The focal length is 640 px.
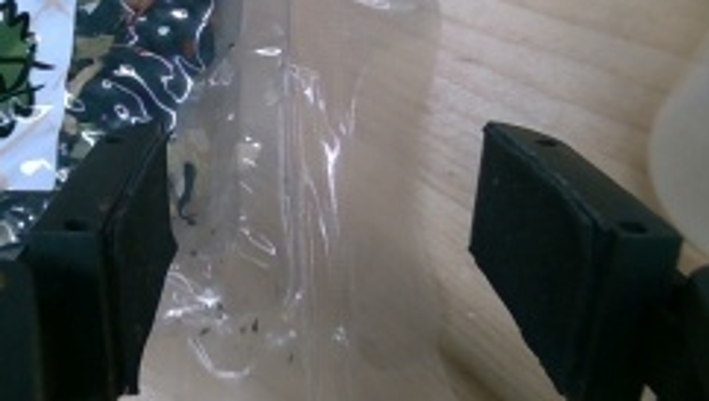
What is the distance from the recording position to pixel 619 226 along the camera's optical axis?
77 millimetres

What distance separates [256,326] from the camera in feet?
0.445

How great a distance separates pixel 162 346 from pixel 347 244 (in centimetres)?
4.5

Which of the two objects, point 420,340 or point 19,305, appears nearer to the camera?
point 19,305

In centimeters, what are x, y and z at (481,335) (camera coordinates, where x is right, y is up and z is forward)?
(2.5, -2.7, 13.5)

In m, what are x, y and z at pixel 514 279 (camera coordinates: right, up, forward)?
(0.023, -0.011, 0.097)

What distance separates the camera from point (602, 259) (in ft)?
0.255

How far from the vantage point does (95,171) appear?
8.2cm

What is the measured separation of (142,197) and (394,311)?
0.227ft

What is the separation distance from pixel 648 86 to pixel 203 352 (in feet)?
0.365

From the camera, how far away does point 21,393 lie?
52mm

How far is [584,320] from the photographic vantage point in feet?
0.265

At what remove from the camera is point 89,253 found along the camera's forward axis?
6.8 centimetres

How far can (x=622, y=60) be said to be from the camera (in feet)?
0.480

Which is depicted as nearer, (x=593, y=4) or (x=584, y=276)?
(x=584, y=276)

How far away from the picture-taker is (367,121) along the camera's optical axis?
144 mm

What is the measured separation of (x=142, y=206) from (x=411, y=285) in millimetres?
70

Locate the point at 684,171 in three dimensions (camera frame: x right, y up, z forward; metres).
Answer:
(0.058, 0.006, 0.123)

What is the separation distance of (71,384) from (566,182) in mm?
66

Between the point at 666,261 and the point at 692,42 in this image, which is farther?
the point at 692,42

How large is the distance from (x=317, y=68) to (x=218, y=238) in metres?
0.046
